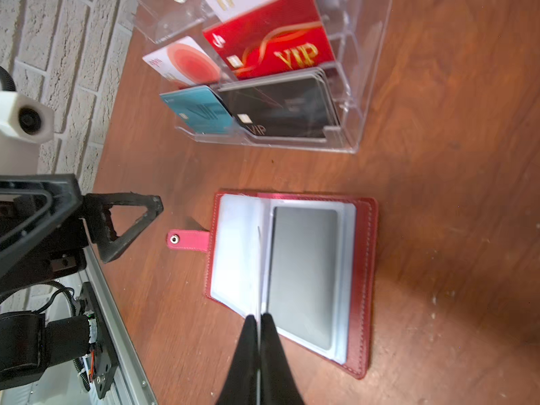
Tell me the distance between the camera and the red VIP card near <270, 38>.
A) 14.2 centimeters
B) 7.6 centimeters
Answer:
A
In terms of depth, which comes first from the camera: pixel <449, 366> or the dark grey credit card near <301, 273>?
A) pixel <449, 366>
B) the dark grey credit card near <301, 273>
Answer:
A
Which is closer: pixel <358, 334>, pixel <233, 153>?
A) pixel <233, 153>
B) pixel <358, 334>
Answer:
B
